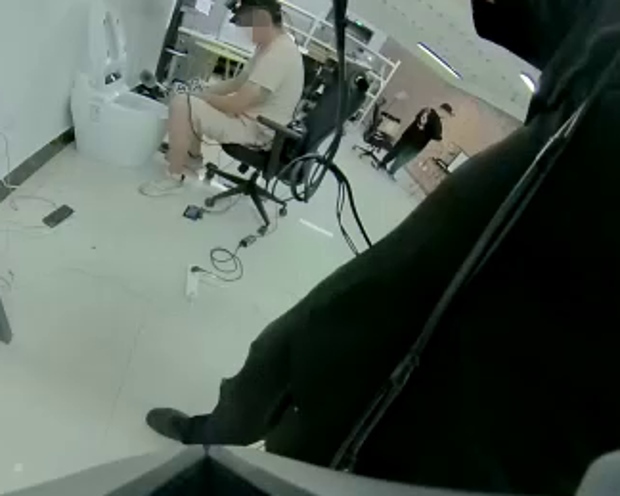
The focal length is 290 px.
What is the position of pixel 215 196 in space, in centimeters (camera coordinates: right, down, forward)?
(-69.9, -41.4, 215.2)

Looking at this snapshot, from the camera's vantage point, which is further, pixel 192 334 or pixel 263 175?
pixel 263 175

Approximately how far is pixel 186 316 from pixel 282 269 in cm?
88.3

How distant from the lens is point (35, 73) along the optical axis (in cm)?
109.5

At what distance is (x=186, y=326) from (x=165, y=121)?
1529 millimetres

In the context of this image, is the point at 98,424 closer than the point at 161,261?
Yes

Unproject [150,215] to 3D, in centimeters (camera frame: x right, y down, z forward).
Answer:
(-102.7, -25.1, 172.3)

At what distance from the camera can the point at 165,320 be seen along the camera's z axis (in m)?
1.289

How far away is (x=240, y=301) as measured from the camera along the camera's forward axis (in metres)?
1.677

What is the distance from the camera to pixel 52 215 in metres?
1.263

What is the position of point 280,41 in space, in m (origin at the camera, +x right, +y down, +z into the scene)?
(-0.096, -1.280, 1.687)

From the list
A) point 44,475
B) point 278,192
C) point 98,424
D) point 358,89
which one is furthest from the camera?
point 278,192

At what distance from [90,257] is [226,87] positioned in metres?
1.559

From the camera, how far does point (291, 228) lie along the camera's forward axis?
100.79 inches

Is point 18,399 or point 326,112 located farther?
point 326,112

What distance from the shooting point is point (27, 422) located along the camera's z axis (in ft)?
1.949

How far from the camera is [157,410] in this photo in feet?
3.082

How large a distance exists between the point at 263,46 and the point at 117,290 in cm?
174.3

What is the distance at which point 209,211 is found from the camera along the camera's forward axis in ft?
6.849

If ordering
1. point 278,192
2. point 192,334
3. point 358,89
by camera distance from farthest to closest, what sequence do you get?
point 278,192
point 358,89
point 192,334

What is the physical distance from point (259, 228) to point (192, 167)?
714 mm

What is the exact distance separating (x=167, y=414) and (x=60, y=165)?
188.6 cm

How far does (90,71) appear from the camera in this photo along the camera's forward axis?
1.491m
